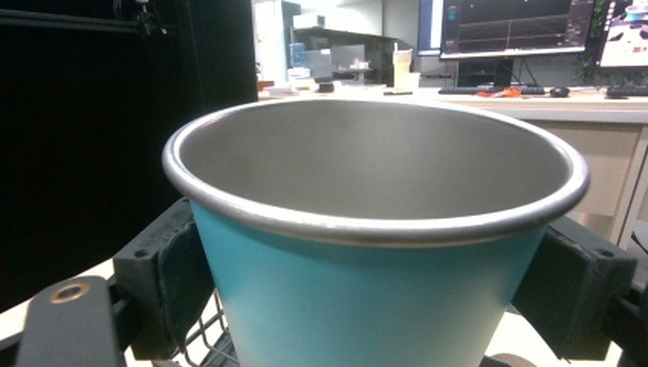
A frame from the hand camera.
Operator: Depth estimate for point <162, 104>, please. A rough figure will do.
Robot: 50 inches
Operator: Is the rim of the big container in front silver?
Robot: Yes, its rim is silver.
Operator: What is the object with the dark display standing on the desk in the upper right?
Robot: It is a computer monitor.
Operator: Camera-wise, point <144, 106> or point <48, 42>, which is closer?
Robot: point <48, 42>
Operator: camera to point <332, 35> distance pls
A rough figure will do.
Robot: 155 inches
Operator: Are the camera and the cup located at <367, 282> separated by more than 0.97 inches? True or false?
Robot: true
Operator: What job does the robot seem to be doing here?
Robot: Gripping a teal cup
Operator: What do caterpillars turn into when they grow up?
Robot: Caterpillars turn into butterflies or moths.
